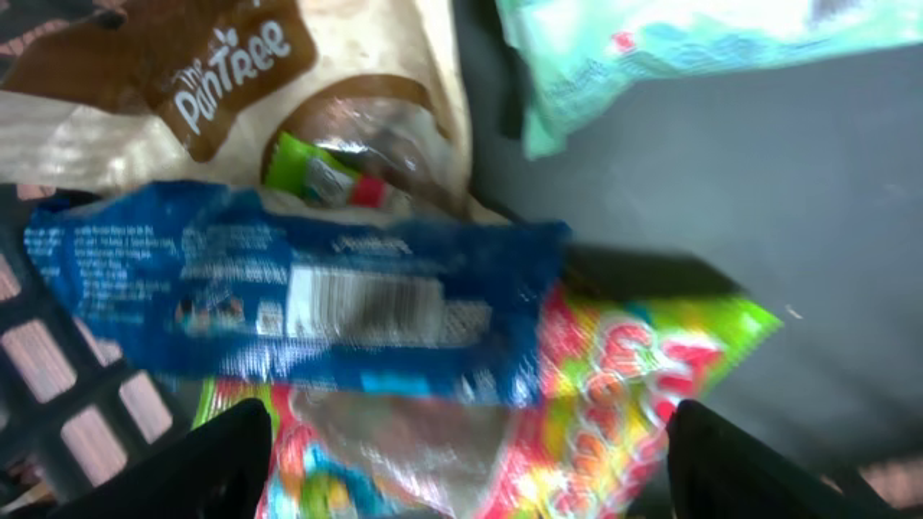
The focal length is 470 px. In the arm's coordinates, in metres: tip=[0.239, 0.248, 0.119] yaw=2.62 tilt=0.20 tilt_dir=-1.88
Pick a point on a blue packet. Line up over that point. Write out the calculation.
Blue packet: at (235, 289)
Where the gripper would land: (464, 363)
Error right in the picture ≈ -0.062 m
Error up in the picture ≈ 0.017 m
Picture right, in the arm's axes = (cos(yaw), sin(yaw)) = (cos(2.62), sin(2.62)) = (-0.867, 0.498)
Picture up, in the arm's axes = (-sin(yaw), cos(yaw)) = (-0.498, -0.867)
Move = error right × picture right + error up × picture up = -0.062 × (-0.867, 0.498) + 0.017 × (-0.498, -0.867) = (0.045, -0.046) m
Goal = tip + move = (0.239, 0.248) + (0.045, -0.046) = (0.284, 0.202) m
Length of the move = √(0.045² + (-0.046)²) = 0.064 m
Lined up before moving (within 0.02 m)? 0.064 ≥ 0.02, so no
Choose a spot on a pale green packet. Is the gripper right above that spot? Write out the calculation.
Pale green packet: at (594, 43)
Where the gripper would land: (464, 363)
Error right in the picture ≈ 0.035 m
Error up in the picture ≈ 0.084 m
Picture right, in the arm's axes = (cos(yaw), sin(yaw)) = (cos(2.62), sin(2.62)) = (-0.867, 0.498)
Picture up, in the arm's axes = (-sin(yaw), cos(yaw)) = (-0.498, -0.867)
Move = error right × picture right + error up × picture up = 0.035 × (-0.867, 0.498) + 0.084 × (-0.498, -0.867) = (-0.072, -0.055) m
Goal = tip + move = (0.239, 0.248) + (-0.072, -0.055) = (0.167, 0.193) m
Length of the move = √((-0.072)² + (-0.055)²) = 0.091 m
Lined up (within 0.02 m)? 0.091 ≥ 0.02, so no
